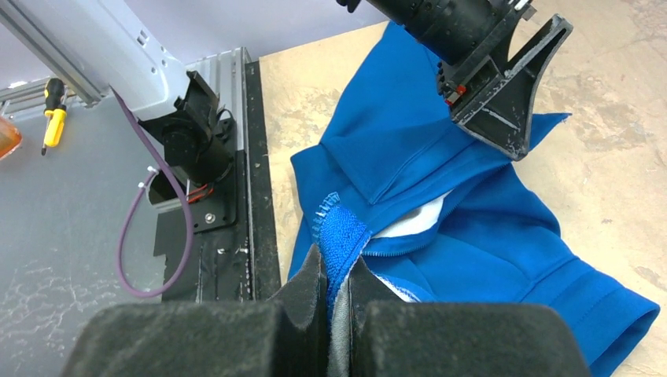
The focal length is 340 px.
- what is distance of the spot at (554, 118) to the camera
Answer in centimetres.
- 33 cm
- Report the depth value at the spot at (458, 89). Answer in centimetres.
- 29 cm
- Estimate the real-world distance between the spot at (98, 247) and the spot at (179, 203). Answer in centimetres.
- 12 cm
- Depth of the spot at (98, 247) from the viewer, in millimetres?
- 469 mm
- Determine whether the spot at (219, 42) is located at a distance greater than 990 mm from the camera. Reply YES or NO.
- NO
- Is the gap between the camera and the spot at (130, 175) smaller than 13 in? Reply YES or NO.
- NO
